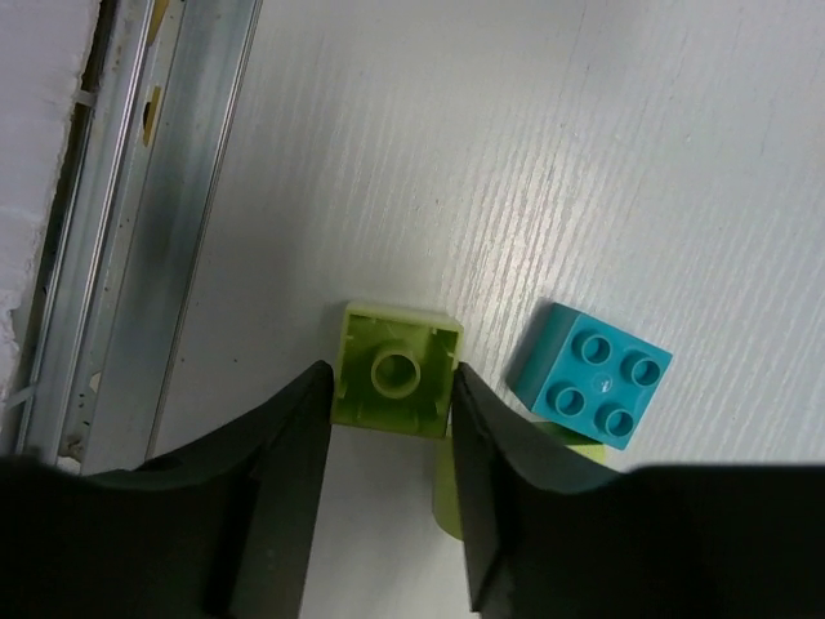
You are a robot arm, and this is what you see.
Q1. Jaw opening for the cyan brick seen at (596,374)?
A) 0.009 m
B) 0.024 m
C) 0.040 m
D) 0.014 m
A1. C

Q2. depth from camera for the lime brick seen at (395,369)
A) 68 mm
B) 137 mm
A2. B

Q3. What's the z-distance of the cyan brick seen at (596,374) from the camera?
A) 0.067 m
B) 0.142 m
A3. B

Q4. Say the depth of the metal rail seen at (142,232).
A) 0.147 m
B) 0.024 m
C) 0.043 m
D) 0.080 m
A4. A

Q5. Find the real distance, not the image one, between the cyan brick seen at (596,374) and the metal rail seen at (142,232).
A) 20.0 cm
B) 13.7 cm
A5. B

